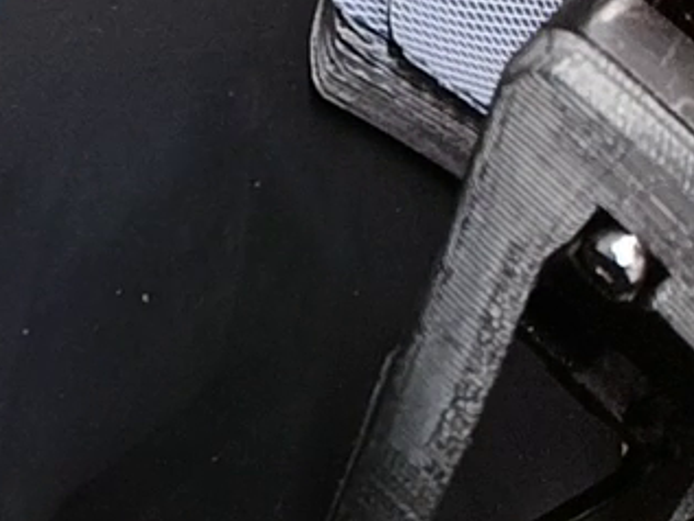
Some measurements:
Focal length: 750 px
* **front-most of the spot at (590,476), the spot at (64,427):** The spot at (64,427).
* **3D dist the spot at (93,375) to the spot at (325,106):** 9 cm.
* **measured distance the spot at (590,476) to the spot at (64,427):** 13 cm.
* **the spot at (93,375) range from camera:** 11 cm.
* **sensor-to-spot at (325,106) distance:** 17 cm.
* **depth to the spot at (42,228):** 12 cm.
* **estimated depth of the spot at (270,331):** 14 cm.
